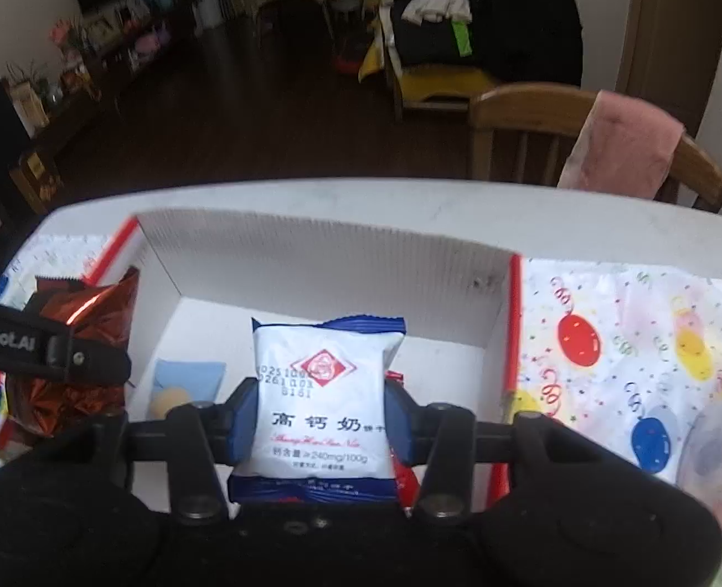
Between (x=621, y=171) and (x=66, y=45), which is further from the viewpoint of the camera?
(x=66, y=45)

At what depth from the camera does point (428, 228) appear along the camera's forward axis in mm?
394

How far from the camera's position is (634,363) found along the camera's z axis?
282mm

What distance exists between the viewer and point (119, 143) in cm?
206.9

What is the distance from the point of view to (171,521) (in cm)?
5.1

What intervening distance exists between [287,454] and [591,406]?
0.808ft

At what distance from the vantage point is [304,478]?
12.2 centimetres

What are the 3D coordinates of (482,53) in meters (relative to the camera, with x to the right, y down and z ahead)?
(0.512, -0.959, 1.417)

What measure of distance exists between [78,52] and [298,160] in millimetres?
2208

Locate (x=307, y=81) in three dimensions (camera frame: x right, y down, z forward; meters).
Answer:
(-0.298, -1.273, 2.229)

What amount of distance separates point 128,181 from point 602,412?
7.001 ft

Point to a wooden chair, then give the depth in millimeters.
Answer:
(553,134), 580 millimeters

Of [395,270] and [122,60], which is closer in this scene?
[395,270]

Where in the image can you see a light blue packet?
(188, 379)

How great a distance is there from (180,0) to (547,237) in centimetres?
436.6

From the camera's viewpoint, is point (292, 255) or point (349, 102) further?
point (349, 102)

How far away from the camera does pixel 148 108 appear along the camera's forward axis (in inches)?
92.05

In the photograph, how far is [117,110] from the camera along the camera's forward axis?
2.379 metres

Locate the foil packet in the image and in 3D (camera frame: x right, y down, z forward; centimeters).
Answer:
[96,312], at (-11.3, 0.8, 15.0)

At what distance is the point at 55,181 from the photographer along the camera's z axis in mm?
1817
